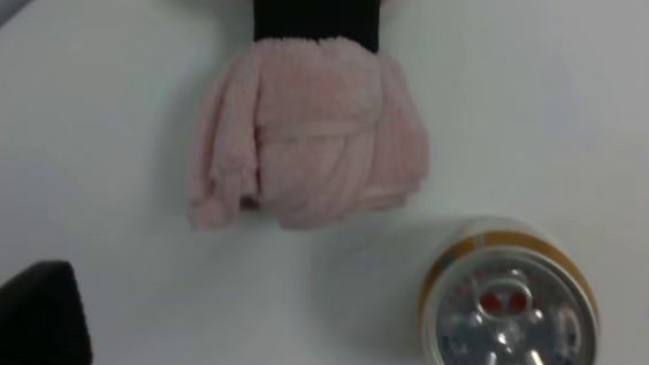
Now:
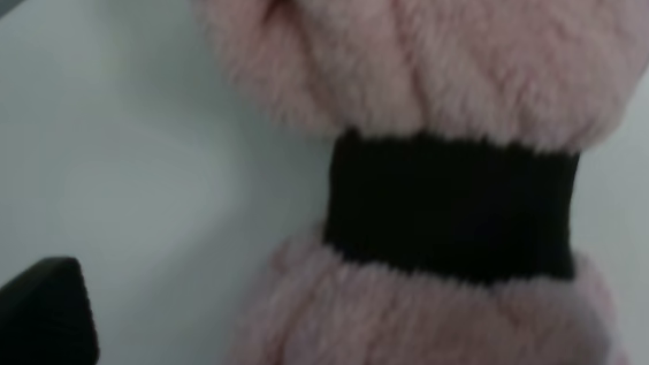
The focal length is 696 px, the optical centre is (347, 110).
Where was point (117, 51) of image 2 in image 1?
out of view
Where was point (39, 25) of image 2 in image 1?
out of view
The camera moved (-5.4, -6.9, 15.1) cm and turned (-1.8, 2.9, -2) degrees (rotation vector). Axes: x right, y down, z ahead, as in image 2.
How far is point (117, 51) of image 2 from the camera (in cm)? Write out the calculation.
Match in image 1: out of view, so can't triangulate
Estimated depth ≈ 20.5 cm
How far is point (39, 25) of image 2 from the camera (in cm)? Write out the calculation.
Match in image 1: out of view, so can't triangulate
Estimated depth ≈ 20.8 cm
